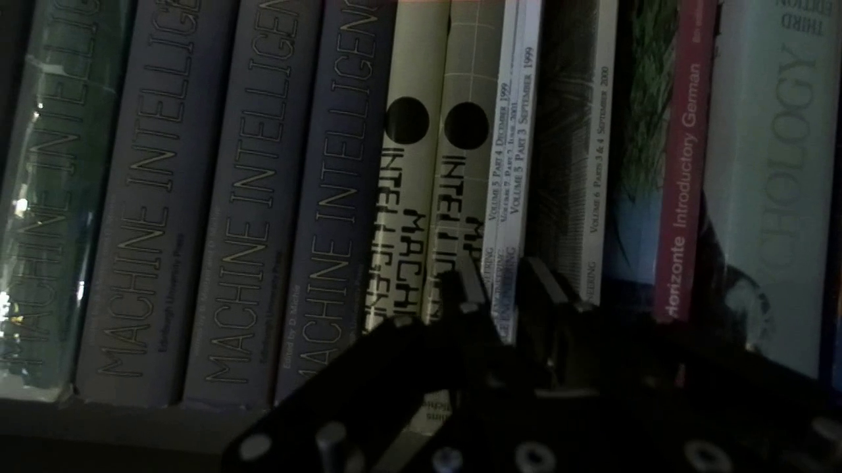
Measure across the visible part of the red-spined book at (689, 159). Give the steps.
True size ≈ 1.6 cm
Edges: (665, 158), (703, 161)
Size in pixels = √((703 - 665)² + (161 - 158)²) = 38 px
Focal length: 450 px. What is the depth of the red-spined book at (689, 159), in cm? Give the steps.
Distance = focal length × true size / size in pixels = 450 × 1.6 / 38 = 18.9 cm
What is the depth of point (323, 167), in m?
0.22
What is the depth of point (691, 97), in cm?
18.2
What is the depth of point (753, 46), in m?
0.17
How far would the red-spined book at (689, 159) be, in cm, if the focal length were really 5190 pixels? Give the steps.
Distance = focal length × true size / size in pixels = 5190 × 1.6 / 38 = 218.5 cm
